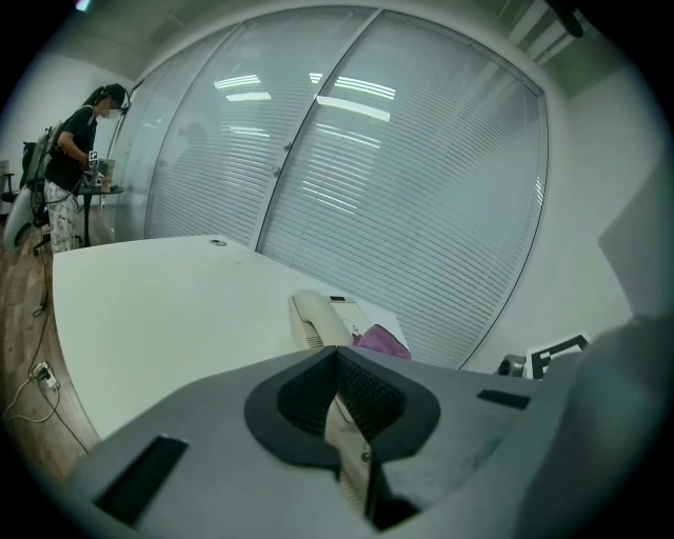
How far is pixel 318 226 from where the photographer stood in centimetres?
57.1

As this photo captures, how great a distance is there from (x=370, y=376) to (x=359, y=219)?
0.530 meters

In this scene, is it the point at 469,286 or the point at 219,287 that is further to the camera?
the point at 469,286

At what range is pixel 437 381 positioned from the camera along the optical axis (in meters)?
0.056

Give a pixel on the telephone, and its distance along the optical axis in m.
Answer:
(315, 317), 0.229 m

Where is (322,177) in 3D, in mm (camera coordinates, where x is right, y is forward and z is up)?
(-54, 530, 329)

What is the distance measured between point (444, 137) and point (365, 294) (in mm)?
678

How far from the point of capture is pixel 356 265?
0.579 meters

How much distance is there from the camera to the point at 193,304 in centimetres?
23.4

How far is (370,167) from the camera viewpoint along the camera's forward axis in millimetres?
499

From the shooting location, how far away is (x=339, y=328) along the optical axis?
215mm

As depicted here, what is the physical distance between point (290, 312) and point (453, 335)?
0.695 m

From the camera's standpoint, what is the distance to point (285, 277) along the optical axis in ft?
1.683

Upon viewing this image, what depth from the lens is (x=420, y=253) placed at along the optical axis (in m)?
0.533

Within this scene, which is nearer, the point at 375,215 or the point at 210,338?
the point at 210,338

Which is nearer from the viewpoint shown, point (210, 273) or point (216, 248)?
point (210, 273)

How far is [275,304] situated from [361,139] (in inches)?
24.08

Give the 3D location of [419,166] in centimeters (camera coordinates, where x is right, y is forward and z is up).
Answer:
(28.9, 47.0, 35.8)
